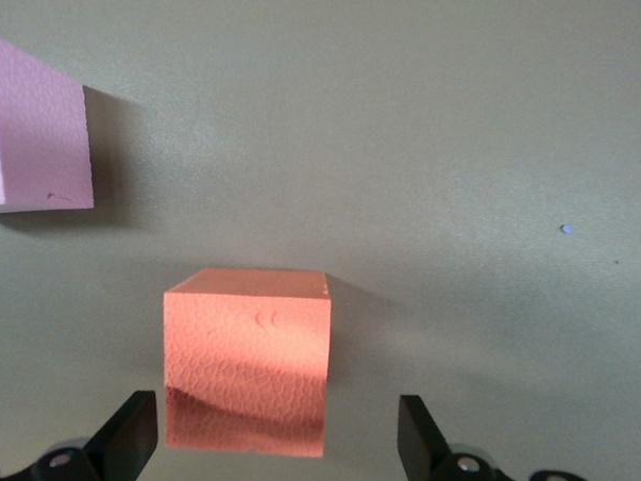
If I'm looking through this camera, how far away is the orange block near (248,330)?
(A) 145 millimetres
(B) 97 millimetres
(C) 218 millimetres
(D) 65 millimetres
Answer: A
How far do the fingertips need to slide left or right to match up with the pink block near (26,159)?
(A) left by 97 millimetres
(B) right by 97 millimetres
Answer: A
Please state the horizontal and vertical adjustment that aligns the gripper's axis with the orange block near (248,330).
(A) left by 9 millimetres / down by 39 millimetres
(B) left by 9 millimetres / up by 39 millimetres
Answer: B
